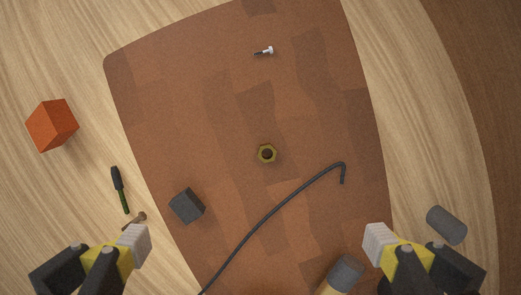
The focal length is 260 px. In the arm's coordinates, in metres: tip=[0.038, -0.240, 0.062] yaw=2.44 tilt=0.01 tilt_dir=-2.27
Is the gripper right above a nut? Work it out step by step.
Nut: pixel (269, 158)
Going straight down, the gripper lands at: (256, 151)
Error right in the picture ≈ 0.012 m
Error up in the picture ≈ -0.006 m
Picture right, in the arm's axes = (cos(yaw), sin(yaw)) = (cos(2.44), sin(2.44)) = (-0.764, 0.645)
Picture up, in the arm's axes = (-sin(yaw), cos(yaw)) = (-0.645, -0.764)
Move = error right * picture right + error up * picture up = 0.012 * (-0.764, 0.645) + (-0.006) * (-0.645, -0.764) = (-0.005, 0.012) m
Target = tip + move = (0.038, -0.240) + (-0.005, 0.012) = (0.033, -0.228) m
Length of the move = sqrt((-0.005)^2 + 0.012^2) = 0.013 m
Lined up (within 0.02 m)? 0.013 < 0.02, so yes
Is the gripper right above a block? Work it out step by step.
Block: pixel (187, 206)
Going straight down, the gripper lands at: (256, 151)
Error right in the picture ≈ -0.066 m
Error up in the picture ≈ -0.049 m
Picture right, in the arm's axes = (cos(yaw), sin(yaw)) = (cos(2.44), sin(2.44)) = (-0.764, 0.645)
Picture up, in the arm's axes = (-sin(yaw), cos(yaw)) = (-0.645, -0.764)
Move = error right * picture right + error up * picture up = -0.066 * (-0.764, 0.645) + (-0.049) * (-0.645, -0.764) = (0.082, -0.005) m
Target = tip + move = (0.038, -0.240) + (0.082, -0.005) = (0.120, -0.245) m
Length of the move = sqrt(0.082^2 + (-0.005)^2) = 0.082 m
Lined up (within 0.02 m)? 0.082 >= 0.02, so no
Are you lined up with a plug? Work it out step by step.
Plug: pixel (119, 187)
Going straight down, the gripper lands at: (256, 151)
Error right in the picture ≈ -0.143 m
Error up in the picture ≈ -0.037 m
Picture right, in the arm's axes = (cos(yaw), sin(yaw)) = (cos(2.44), sin(2.44)) = (-0.764, 0.645)
Picture up, in the arm's axes = (-sin(yaw), cos(yaw)) = (-0.645, -0.764)
Move = error right * picture right + error up * picture up = -0.143 * (-0.764, 0.645) + (-0.037) * (-0.645, -0.764) = (0.133, -0.064) m
Target = tip + move = (0.038, -0.240) + (0.133, -0.064) = (0.171, -0.304) m
Length of the move = sqrt(0.133^2 + (-0.064)^2) = 0.148 m
Lined up (within 0.02 m)? 0.148 >= 0.02, so no
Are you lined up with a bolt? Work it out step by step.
Bolt: pixel (265, 51)
Going straight down, the gripper lands at: (256, 151)
Error right in the picture ≈ 0.008 m
Error up in the picture ≈ 0.091 m
Picture right, in the arm's axes = (cos(yaw), sin(yaw)) = (cos(2.44), sin(2.44)) = (-0.764, 0.645)
Picture up, in the arm's axes = (-sin(yaw), cos(yaw)) = (-0.645, -0.764)
Move = error right * picture right + error up * picture up = 0.008 * (-0.764, 0.645) + 0.091 * (-0.645, -0.764) = (-0.065, -0.064) m
Target = tip + move = (0.038, -0.240) + (-0.065, -0.064) = (-0.027, -0.304) m
Length of the move = sqrt((-0.065)^2 + (-0.064)^2) = 0.091 m
Lined up (within 0.02 m)? 0.091 >= 0.02, so no
